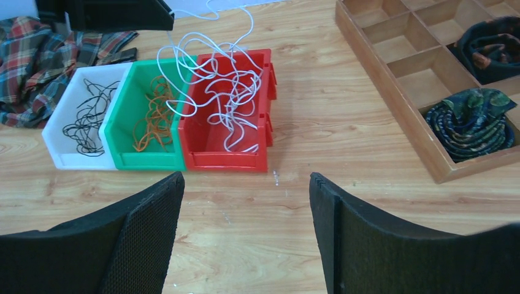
Quick one: lateral offset from the jaws to the plaid cloth at (473,133)?
=> Right 24.9 cm.
Please tell me the depth of the wooden tray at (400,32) as seen from the camera.
=> 44.2 cm.
Along the approach vector, what's the offset from the TCP to the plaid cloth at (473,133)?
=> 12.0 cm.
